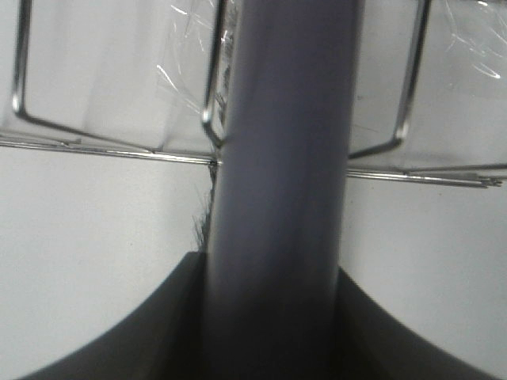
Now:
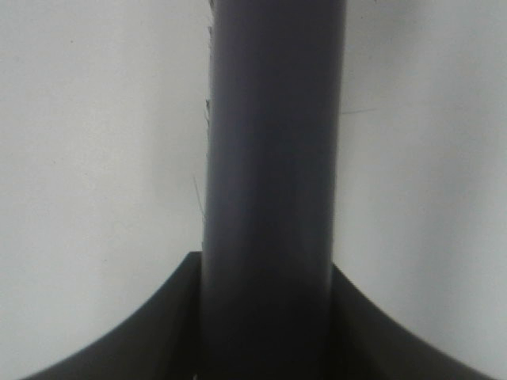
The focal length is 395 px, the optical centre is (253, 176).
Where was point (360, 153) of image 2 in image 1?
hidden
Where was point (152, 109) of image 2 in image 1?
hidden
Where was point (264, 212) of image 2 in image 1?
moved
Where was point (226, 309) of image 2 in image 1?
moved
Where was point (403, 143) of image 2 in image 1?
[482, 345]
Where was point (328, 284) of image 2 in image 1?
on the gripper
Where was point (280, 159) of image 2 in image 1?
moved
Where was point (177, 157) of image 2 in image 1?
hidden
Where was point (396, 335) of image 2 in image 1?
on the gripper
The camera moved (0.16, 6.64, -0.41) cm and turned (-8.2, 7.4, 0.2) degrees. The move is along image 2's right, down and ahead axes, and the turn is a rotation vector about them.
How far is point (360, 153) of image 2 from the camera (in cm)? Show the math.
Same point in image 1: hidden, so can't triangulate
Estimated depth ≈ 20.7 cm
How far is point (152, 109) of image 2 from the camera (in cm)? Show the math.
Same point in image 1: hidden, so can't triangulate
Estimated depth ≈ 19.2 cm
